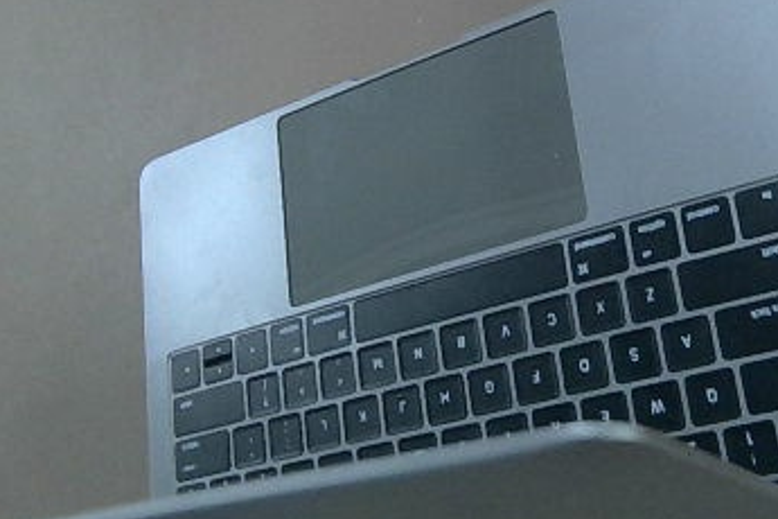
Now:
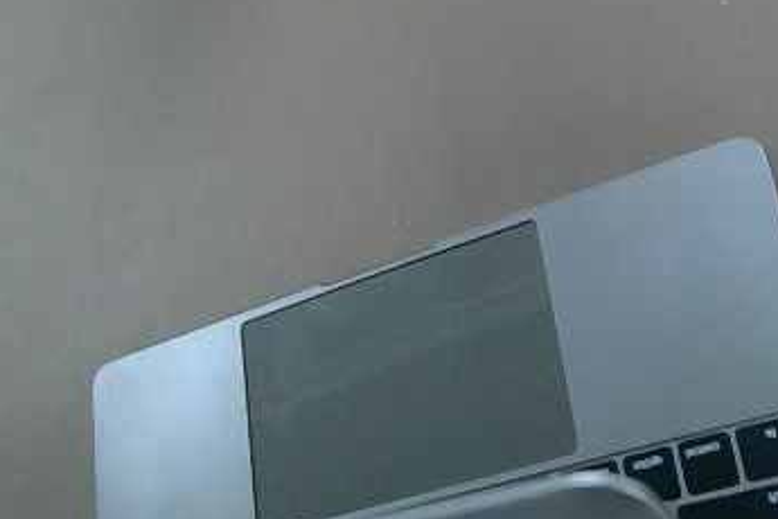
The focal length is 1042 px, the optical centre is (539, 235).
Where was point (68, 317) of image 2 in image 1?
[116, 122]
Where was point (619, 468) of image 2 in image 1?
[624, 232]
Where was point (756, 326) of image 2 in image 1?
[758, 98]
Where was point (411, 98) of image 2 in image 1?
out of view
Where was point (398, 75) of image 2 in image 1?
out of view
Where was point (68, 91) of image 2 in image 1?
out of view
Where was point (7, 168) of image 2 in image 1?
out of view
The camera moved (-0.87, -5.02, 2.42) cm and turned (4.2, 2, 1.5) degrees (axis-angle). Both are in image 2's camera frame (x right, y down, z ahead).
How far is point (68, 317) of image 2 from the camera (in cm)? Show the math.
Same point in image 1: (116, 122)
Lens distortion: small
With the camera's turn undone = (116, 122) rotated by (-4.2, -2, -1.5) degrees = (73, 209)
Shift in y = 209 - 317 = -108 px
Pixels from centre = 209 - 235 = -26 px
Depth = (focal length · move down - pixels from centre · move ahead) / shift = (1042 · (-5.02) - (-26) · 2.42) / (-108) = (-5230.84 - (-62.92)) / (-108) = -5167.92 / (-108) = 47.9 cm
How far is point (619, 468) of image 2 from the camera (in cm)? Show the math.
Same point in image 1: (624, 232)
Lens distortion: small
With the camera's turn undone = (624, 232) rotated by (-4.2, -2, -1.5) degrees = (589, 307)
Shift in y = 307 - 468 = -161 px
Pixels from centre = 307 - 235 = 72 px
Depth = (focal length · move down - pixels from centre · move ahead) / shift = (1042 · (-5.02) - 72 · 2.42) / (-161) = (-5230.84 - 174.24) / (-161) = -5405.08 / (-161) = 33.6 cm
